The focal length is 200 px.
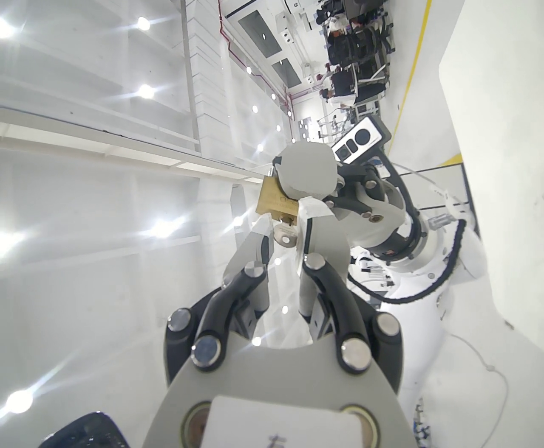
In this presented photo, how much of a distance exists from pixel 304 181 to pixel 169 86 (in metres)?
4.833

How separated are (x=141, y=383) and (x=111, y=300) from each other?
50.53 inches

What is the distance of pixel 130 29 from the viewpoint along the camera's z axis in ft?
10.762

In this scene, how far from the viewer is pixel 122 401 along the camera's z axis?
94.38 inches

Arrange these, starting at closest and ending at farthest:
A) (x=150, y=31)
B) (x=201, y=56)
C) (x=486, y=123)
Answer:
(x=486, y=123) < (x=150, y=31) < (x=201, y=56)

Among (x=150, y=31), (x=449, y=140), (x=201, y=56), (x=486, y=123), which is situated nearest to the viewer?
(x=486, y=123)

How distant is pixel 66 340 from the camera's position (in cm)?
210.4

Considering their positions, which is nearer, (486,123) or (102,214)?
(486,123)

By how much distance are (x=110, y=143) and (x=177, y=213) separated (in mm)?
1378

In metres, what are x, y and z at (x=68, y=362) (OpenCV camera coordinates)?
(-2.411, 1.783, 2.069)

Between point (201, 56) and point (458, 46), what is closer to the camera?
point (458, 46)

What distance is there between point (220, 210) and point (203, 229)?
22.37 inches

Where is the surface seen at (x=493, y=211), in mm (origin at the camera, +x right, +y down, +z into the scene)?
(441, 1, 389)

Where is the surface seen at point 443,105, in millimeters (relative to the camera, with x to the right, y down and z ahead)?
(1752, -1099, 2047)

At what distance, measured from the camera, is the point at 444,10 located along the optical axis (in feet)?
5.045

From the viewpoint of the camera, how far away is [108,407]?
7.411 ft

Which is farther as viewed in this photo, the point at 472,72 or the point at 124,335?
the point at 124,335

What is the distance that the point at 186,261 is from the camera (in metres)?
3.464

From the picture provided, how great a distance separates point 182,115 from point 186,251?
2677 mm

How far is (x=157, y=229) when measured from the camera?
314.8 centimetres

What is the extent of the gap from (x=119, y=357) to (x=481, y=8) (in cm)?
396.6

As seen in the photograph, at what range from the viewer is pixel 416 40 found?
2.277 meters

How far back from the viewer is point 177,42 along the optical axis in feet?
13.430
